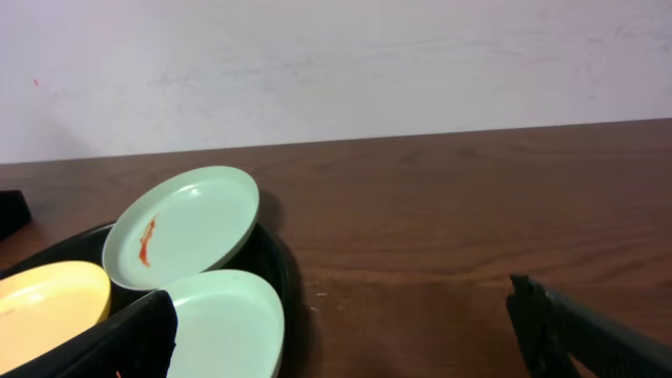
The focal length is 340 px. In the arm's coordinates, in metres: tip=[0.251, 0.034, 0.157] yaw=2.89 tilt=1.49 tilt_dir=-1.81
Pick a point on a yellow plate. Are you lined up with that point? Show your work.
Yellow plate: pixel (55, 297)
Going straight down, the gripper lands: below the image
Offset right in the image ≈ -0.314 m
Offset up in the image ≈ 0.182 m
Image right, in the arm's axes = (cos(yaw), sin(yaw)) = (cos(2.89), sin(2.89)) = (-0.969, 0.249)
Image up, in the arm's axes = (-sin(yaw), cos(yaw)) = (-0.249, -0.969)
Move = offset right × image right + offset up × image up = -0.314 × (-0.969, 0.249) + 0.182 × (-0.249, -0.969) = (0.259, -0.255) m
Target = tip + move = (0.251, 0.034) + (0.259, -0.255) = (0.510, -0.221) m
Length of the move = √(0.259² + (-0.255)²) = 0.363 m
Lined up (within 0.02 m)? 0.363 ≥ 0.02, so no
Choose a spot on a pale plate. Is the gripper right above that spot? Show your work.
Pale plate: pixel (227, 305)
Going straight down, the gripper lands: below the image
Offset right in the image ≈ -0.116 m
Offset up in the image ≈ 0.148 m
Image right, in the arm's axes = (cos(yaw), sin(yaw)) = (cos(2.89), sin(2.89)) = (-0.969, 0.249)
Image up, in the arm's axes = (-sin(yaw), cos(yaw)) = (-0.249, -0.969)
Move = offset right × image right + offset up × image up = -0.116 × (-0.969, 0.249) + 0.148 × (-0.249, -0.969) = (0.076, -0.172) m
Target = tip + move = (0.251, 0.034) + (0.076, -0.172) = (0.327, -0.138) m
Length of the move = √(0.076² + (-0.172)²) = 0.188 m
Lined up (within 0.02 m)? 0.188 ≥ 0.02, so no
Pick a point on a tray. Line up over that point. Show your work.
Tray: pixel (259, 258)
Going straight down, the gripper lands: below the image
Offset right in the image ≈ -0.098 m
Offset up in the image ≈ 0.204 m
Image right, in the arm's axes = (cos(yaw), sin(yaw)) = (cos(2.89), sin(2.89)) = (-0.969, 0.249)
Image up, in the arm's axes = (-sin(yaw), cos(yaw)) = (-0.249, -0.969)
Move = offset right × image right + offset up × image up = -0.098 × (-0.969, 0.249) + 0.204 × (-0.249, -0.969) = (0.044, -0.222) m
Target = tip + move = (0.251, 0.034) + (0.044, -0.222) = (0.295, -0.188) m
Length of the move = √(0.044² + (-0.222)²) = 0.226 m
Lined up already (within 0.02 m)? 0.226 ≥ 0.02, so no
